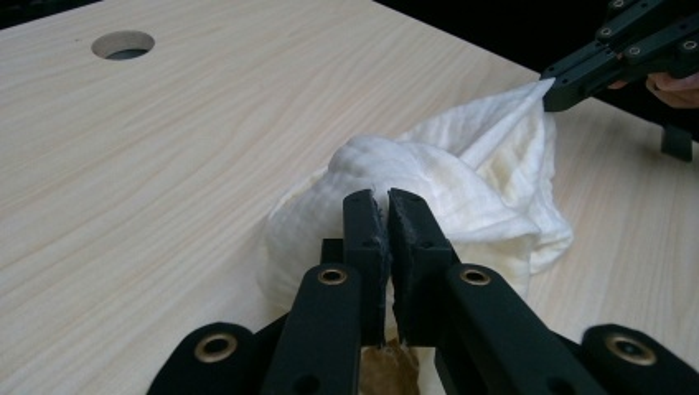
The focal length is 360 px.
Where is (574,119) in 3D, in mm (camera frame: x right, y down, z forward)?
(200, -70, 316)

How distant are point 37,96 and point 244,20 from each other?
190mm

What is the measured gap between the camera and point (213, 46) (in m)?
0.326

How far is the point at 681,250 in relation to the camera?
237 millimetres

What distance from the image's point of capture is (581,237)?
234 millimetres

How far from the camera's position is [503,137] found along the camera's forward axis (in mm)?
190

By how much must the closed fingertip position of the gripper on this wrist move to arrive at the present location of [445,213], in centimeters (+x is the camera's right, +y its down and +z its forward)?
(2.7, -0.2, 2.4)

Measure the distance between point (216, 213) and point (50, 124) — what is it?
0.473 feet

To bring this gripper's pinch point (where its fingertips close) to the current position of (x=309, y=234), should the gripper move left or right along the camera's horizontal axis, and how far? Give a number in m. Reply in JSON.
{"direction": "left", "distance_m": 0.027}

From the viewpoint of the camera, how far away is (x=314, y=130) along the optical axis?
271 millimetres

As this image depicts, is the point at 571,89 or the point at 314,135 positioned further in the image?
the point at 314,135

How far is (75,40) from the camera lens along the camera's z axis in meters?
0.309

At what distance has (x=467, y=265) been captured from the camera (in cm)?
7.6

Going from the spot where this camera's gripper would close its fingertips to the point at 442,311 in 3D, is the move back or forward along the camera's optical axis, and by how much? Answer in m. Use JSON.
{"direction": "back", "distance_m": 0.038}

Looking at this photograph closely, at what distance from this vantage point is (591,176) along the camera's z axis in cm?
27.1

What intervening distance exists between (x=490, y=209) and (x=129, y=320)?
0.578 ft

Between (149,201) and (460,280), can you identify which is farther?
(149,201)

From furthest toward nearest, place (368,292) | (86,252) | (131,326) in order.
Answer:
(86,252), (131,326), (368,292)

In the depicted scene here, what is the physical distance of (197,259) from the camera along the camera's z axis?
0.645 feet

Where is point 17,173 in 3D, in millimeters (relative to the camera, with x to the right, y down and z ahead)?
(-204, -15, 218)

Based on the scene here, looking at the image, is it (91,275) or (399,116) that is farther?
(399,116)

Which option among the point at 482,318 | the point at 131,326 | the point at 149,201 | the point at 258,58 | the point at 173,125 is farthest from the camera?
the point at 258,58

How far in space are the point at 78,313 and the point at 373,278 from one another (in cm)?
17.0

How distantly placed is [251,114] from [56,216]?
13.8 cm

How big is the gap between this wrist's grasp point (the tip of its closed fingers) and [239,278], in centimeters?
11.1

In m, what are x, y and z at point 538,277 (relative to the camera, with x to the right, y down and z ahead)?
(0.112, 0.047, 0.212)

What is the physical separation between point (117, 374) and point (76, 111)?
0.196 metres
